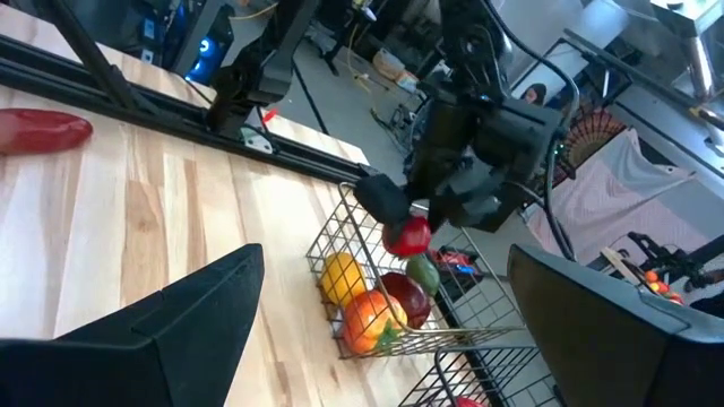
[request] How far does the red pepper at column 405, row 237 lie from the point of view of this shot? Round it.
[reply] 47cm.
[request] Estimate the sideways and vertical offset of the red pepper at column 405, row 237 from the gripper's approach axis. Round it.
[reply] Right 4cm, down 15cm.
